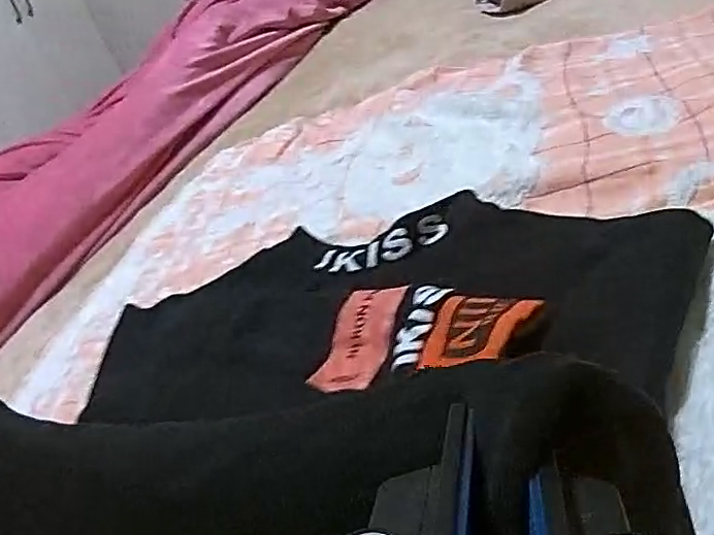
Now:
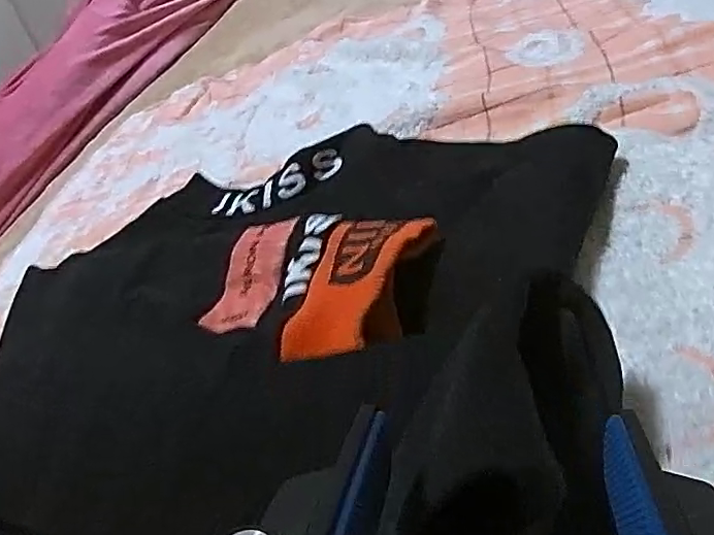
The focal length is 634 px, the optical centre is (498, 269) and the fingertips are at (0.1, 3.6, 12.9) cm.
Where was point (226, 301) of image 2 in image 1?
[334, 361]
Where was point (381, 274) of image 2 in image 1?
[494, 352]
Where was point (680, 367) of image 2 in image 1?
out of view
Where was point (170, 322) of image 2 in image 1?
[277, 376]
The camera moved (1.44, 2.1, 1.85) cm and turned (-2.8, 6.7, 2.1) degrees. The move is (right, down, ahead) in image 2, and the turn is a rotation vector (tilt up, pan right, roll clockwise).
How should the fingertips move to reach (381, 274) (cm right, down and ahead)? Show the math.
Match in image 1: (494, 352)
Lens distortion: small
Corrected for the turn = (494, 352) rotated by (2.8, -6.7, -2.1) degrees = (422, 323)
Parallax in y = 323 − 274 = 49 px
Pixels from centre = 323 − 269 = 54 px
Depth = (focal length × move down − pixels from centre × move ahead) / parallax = (634 × 2.1 − 54 × 1.85) / 49 = (1331.4 − 99.9) / 49 = 1231.5 / 49 = 25.1 cm
Right of the camera = (x − centre x) × depth / focal length = (381 − 498) × 25.1 / 634 = -4.6 cm
Down from the camera = (y − centre y) × depth / focal length = (274 − 269) × 25.1 / 634 = 0.2 cm
From the fingertips = (right, down, depth) − fingertips = (-4.6, 0.2, 25.1) − (0.1, 3.6, 12.9) = (-4.7, -3.4, 12.2) cm
Between the fingers? no
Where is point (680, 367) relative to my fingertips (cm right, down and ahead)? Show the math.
Match in image 1: out of view, so can't triangulate
Depth by eye ≈ 19.8 cm
Right of the camera ≈ 5.9 cm
Down from the camera ≈ 3.2 cm
From the fingertips = (right, down, depth) − fingertips = (5.9, 3.2, 19.8) − (0.1, 3.6, 12.9) = (5.8, -0.4, 6.9) cm
Between the fingers? no
